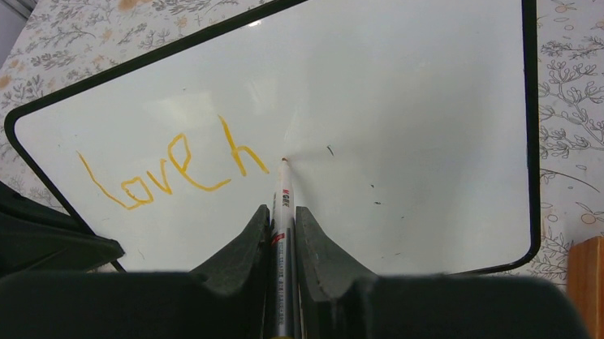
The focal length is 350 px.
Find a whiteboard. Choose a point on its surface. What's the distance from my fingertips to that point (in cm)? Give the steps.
Where the fingertips would meet: pixel (284, 215), depth ≈ 14.9 cm
Whiteboard: pixel (363, 84), depth ≈ 18.3 cm
Forward = object depth − fingertip depth = 18.3 − 14.9 = 3.4 cm
Right of the fingertips ≈ 4.1 cm
Down from the fingertips ≈ -6.4 cm
Straight-line distance = √(forward² + right² + down²) = √(3.4² + 4.1² + (-6.4)²) = 8.3 cm
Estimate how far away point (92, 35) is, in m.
0.56
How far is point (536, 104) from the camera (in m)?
0.18
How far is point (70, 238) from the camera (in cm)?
24.4
